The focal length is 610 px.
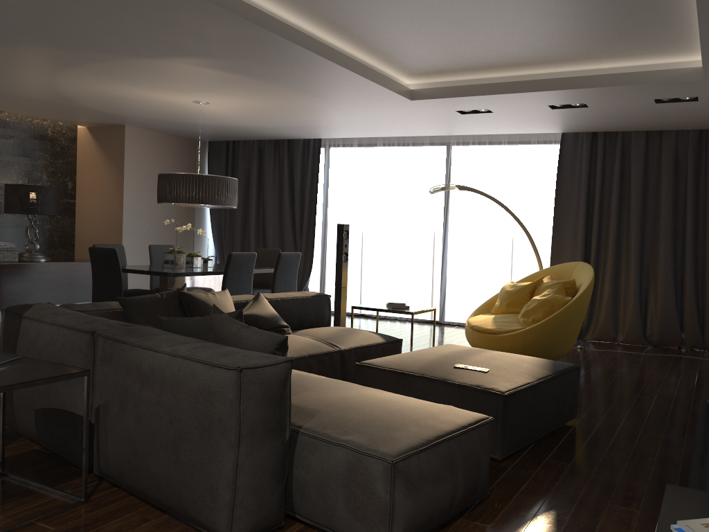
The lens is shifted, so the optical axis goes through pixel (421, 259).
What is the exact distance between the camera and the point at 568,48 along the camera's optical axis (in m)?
4.74

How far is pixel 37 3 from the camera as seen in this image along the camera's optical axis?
3727mm

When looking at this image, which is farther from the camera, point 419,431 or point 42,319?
point 42,319

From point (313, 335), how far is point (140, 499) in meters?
1.91

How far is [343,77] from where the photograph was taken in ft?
16.9

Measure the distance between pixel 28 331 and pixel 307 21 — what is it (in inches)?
106

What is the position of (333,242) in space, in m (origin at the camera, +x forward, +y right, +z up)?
(8.91, -1.29, 0.25)

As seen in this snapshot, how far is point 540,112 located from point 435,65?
4.59ft

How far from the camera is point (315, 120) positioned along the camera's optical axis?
23.4ft

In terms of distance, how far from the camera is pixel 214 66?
4993 mm

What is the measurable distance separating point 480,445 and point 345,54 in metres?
3.63

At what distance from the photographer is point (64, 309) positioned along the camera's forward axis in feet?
10.8

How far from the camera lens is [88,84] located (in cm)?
583

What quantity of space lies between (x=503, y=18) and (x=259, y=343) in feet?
9.27

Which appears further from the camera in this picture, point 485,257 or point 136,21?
point 485,257

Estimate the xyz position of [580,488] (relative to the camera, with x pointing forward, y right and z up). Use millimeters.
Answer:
(2920, 761, -1096)

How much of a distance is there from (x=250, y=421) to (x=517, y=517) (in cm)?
121

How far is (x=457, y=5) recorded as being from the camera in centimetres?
395

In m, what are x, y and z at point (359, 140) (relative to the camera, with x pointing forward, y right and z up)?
(8.77, -0.89, 1.71)

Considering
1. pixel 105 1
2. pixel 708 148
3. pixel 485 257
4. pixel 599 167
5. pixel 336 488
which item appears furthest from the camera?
pixel 485 257

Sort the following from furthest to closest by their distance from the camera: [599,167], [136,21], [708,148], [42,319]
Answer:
[599,167], [708,148], [136,21], [42,319]

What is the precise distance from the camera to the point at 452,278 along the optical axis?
27.3 ft

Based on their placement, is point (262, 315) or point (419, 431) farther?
point (262, 315)
